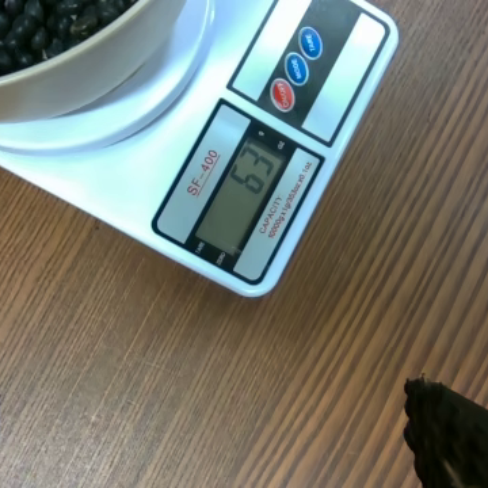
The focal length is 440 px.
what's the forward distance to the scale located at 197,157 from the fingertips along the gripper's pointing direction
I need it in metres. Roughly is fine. 0.12
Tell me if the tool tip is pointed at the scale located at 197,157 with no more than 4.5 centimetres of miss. yes
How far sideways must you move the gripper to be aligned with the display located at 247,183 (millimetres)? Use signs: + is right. 17
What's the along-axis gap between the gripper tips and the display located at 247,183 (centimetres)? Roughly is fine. 12
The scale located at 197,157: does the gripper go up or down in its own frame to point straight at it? up
